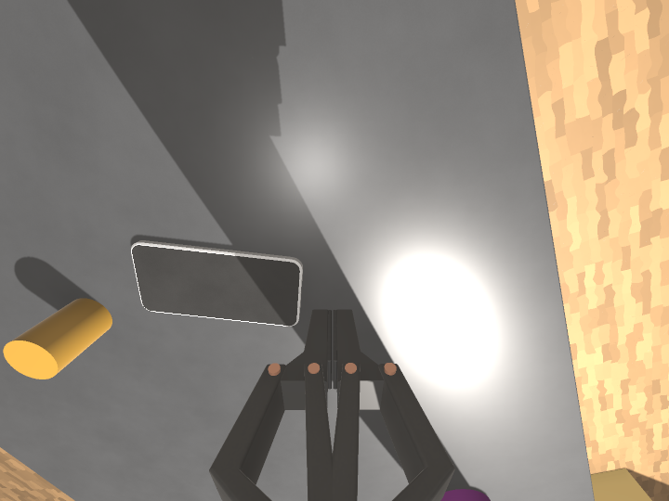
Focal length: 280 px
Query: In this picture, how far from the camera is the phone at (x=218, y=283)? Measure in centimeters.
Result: 26.8 centimeters
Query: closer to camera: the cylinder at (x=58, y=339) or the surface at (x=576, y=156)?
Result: The cylinder at (x=58, y=339)
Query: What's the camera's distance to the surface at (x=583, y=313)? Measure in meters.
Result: 1.307 meters
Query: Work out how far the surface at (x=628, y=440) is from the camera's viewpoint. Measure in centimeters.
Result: 164.5 centimeters
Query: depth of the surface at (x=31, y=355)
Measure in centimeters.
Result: 23.9 centimeters
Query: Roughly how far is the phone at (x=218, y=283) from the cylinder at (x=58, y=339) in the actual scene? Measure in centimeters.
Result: 14.2 centimeters
